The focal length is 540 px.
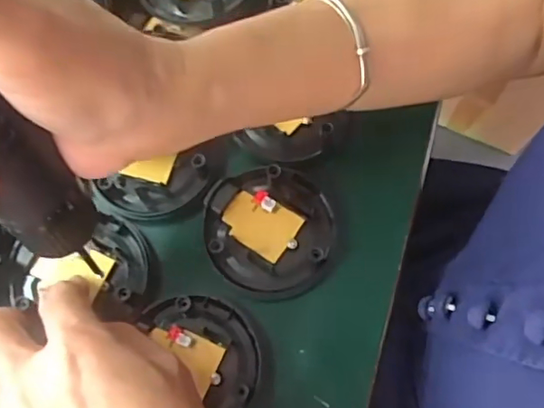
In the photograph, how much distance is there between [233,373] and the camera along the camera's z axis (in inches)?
10.43

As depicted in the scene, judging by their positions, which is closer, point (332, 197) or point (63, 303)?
point (63, 303)

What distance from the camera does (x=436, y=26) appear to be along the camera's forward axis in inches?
9.77

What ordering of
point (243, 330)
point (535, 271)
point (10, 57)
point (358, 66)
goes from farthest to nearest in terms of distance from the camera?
point (243, 330), point (358, 66), point (535, 271), point (10, 57)

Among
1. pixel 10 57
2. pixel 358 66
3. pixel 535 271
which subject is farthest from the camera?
pixel 358 66

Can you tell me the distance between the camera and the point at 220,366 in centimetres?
26.5

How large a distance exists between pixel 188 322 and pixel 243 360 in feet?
0.11

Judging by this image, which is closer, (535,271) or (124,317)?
(535,271)

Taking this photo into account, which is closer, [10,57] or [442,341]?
[10,57]

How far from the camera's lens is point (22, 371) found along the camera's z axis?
19.7cm

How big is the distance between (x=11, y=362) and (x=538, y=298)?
0.20 metres

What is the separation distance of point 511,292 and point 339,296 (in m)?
0.10

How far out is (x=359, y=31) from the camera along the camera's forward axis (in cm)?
23.2

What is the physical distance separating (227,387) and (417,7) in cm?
19.8

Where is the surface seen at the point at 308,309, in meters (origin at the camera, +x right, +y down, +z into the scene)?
(0.019, 0.057, 0.285)

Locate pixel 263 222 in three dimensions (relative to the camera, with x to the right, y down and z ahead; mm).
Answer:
(-5, 10, 290)

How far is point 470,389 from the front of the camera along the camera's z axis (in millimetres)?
207

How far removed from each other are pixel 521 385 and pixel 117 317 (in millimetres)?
189

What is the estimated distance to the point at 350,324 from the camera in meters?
0.28

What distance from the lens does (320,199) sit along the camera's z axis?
297 mm

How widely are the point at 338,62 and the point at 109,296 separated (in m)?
0.16

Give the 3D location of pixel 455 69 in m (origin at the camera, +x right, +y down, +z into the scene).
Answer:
(0.088, -0.064, 0.265)

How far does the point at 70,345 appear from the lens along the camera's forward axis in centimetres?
19.5
